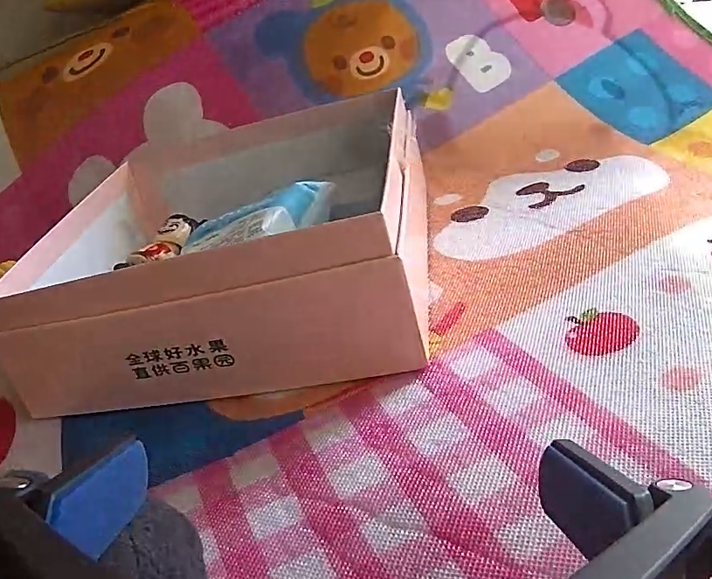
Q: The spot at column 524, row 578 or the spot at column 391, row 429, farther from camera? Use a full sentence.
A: Seen from the camera, of the spot at column 524, row 578 and the spot at column 391, row 429 the further one is the spot at column 391, row 429.
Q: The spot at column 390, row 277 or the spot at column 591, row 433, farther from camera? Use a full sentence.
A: Seen from the camera, of the spot at column 390, row 277 and the spot at column 591, row 433 the further one is the spot at column 390, row 277.
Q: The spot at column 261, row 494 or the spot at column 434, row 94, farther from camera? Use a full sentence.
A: Seen from the camera, of the spot at column 261, row 494 and the spot at column 434, row 94 the further one is the spot at column 434, row 94.
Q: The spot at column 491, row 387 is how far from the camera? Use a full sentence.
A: The z-distance from the camera to the spot at column 491, row 387 is 233 mm.
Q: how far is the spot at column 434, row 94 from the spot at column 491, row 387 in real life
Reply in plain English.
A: Straight-line distance, the spot at column 491, row 387 to the spot at column 434, row 94: 293 mm.
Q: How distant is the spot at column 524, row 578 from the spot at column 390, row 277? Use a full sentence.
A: The segment joining the spot at column 390, row 277 and the spot at column 524, row 578 has a length of 118 mm.
